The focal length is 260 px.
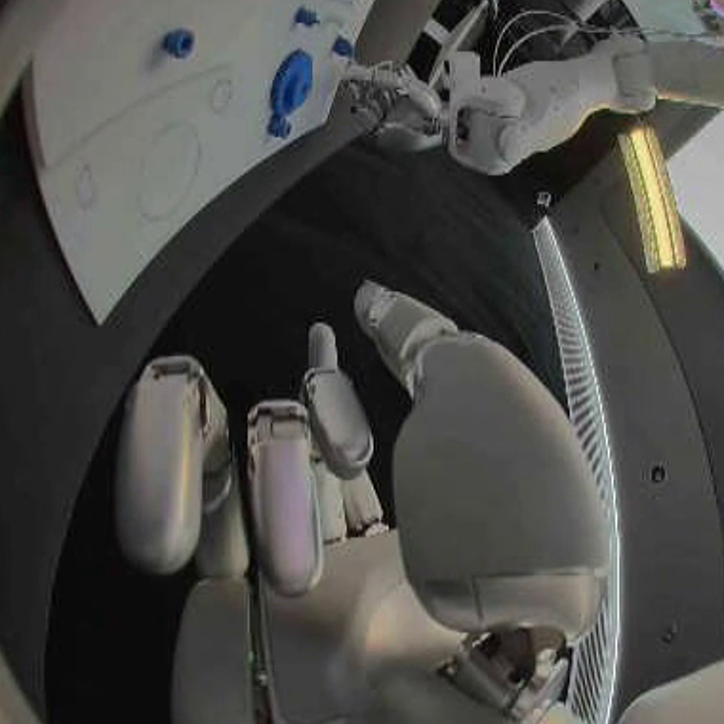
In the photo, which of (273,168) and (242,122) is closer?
(242,122)

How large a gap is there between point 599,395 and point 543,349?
0.550 metres

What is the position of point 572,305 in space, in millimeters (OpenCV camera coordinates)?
(2023, -481, 1936)

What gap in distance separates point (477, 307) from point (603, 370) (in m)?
1.222

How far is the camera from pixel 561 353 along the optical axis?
1.937 m

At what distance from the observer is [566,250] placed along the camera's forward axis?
7.229 feet

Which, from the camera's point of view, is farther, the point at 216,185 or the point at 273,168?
the point at 273,168

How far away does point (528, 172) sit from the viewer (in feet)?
8.108

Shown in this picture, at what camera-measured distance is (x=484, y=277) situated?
156.1 cm

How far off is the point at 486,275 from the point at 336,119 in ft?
4.894

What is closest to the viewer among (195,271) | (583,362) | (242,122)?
(242,122)

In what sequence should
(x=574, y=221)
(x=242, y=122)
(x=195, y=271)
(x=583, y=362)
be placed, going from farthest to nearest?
(x=574, y=221) → (x=583, y=362) → (x=195, y=271) → (x=242, y=122)

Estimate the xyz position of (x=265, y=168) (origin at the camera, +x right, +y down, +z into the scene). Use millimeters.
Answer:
(-130, -205, 295)

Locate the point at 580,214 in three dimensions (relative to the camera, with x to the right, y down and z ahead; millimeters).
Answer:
(2431, -1425, 2077)

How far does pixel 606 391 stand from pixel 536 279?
1284mm

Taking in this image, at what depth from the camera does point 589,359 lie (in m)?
1.582

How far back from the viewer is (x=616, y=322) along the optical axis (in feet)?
4.541

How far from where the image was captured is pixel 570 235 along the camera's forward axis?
217.9 cm

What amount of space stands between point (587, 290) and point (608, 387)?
2.913 feet

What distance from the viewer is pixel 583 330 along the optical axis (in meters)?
1.722

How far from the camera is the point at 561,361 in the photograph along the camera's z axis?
6.284ft

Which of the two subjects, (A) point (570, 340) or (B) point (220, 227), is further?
(A) point (570, 340)

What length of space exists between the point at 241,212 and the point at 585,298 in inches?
105.92
